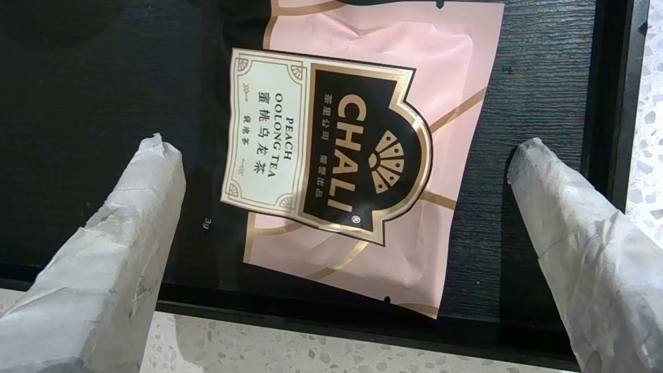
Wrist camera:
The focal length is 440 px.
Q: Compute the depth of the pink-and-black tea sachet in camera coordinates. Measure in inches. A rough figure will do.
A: The z-distance from the camera to the pink-and-black tea sachet is 5 inches.
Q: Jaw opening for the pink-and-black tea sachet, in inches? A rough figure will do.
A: Side to side, the width of the pink-and-black tea sachet is about 3 inches.
